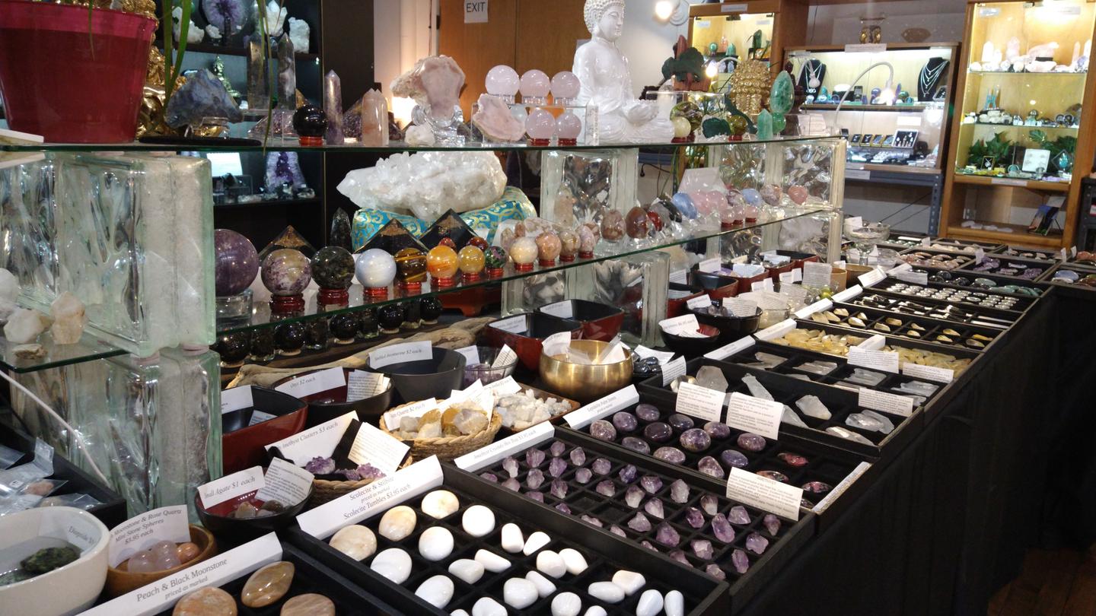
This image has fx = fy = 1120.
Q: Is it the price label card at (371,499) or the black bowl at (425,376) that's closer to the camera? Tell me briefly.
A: The price label card, it seems.
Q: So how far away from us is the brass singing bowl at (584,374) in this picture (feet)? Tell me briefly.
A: Looks like 5.7 ft.
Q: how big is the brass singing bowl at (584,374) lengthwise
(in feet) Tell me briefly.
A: Around 0.5 ft, longest side.
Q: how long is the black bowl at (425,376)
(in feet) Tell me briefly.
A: Maybe 0.5 ft.
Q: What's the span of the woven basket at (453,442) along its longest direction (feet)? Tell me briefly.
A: close to 0.5 ft
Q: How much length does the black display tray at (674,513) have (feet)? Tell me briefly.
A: That's around 1.3 ft.
